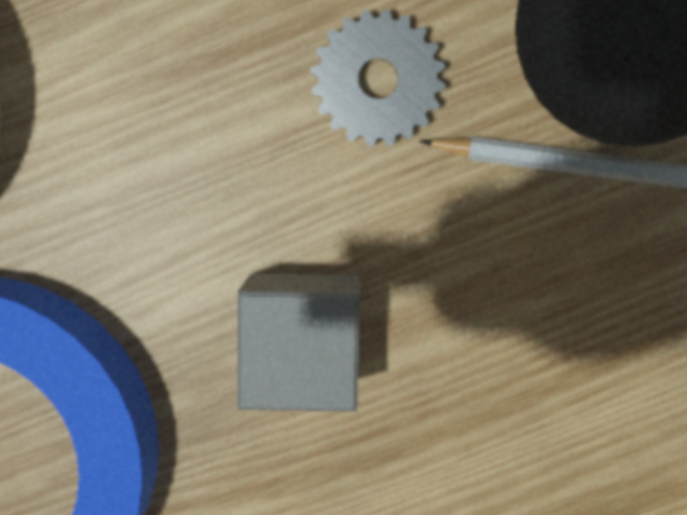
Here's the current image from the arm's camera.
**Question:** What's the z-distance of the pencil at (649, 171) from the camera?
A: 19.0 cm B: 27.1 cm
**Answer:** B

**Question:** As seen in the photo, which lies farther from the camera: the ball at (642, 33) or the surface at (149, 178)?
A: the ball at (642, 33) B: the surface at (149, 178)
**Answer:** B

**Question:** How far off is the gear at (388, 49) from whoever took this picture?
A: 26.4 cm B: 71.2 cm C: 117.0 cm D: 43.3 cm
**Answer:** A

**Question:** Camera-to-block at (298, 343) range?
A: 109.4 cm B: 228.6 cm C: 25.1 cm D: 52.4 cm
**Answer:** C

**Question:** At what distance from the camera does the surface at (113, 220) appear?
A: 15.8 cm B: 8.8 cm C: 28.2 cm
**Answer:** C

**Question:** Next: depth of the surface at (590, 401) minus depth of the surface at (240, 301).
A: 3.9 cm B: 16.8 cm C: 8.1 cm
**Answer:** A

